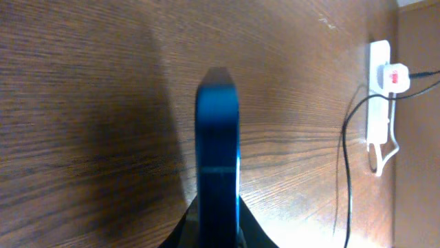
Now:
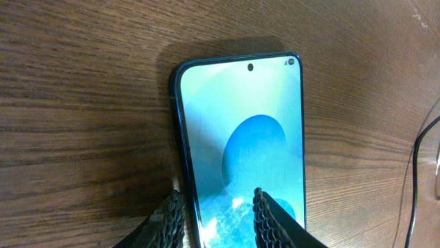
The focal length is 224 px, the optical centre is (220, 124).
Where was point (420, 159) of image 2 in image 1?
[350, 141]
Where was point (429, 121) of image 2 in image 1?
[352, 107]
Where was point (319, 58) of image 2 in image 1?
[230, 70]
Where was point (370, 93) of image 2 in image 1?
[289, 93]
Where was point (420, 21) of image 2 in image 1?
[327, 23]
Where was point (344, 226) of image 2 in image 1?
[286, 218]
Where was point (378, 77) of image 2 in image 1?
[295, 78]
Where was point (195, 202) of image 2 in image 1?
moved
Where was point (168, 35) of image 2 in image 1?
[51, 76]
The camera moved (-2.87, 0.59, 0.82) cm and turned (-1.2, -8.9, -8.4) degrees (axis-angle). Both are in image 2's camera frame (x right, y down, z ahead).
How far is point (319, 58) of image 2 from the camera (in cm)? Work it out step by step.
Match in image 1: (230, 70)
Lens distortion: small
With the camera's turn undone = (230, 70) rotated by (1.2, 8.9, 8.4) degrees = (274, 68)
Disparity in x = 274 - 319 = -45 px
Pixels from centre = 274 - 220 = 54 px
Depth = (focal length * move right - pixels from centre * move ahead) / disparity = (224 * (-2.87) - 54 * 0.82) / (-45) = (-642.88 - 44.28) / (-45) = -687.16 / (-45) = 15.3 cm
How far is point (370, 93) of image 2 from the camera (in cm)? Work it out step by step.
Match in image 1: (289, 93)
Lens distortion: small
With the camera's turn undone = (289, 93) rotated by (1.2, 8.9, 8.4) degrees = (334, 100)
Disparity in x = 334 - 370 = -36 px
Pixels from centre = 334 - 220 = 114 px
Depth = (focal length * move right - pixels from centre * move ahead) / disparity = (224 * (-2.87) - 114 * 0.82) / (-36) = (-642.88 - 93.48) / (-36) = -736.36 / (-36) = 20.5 cm
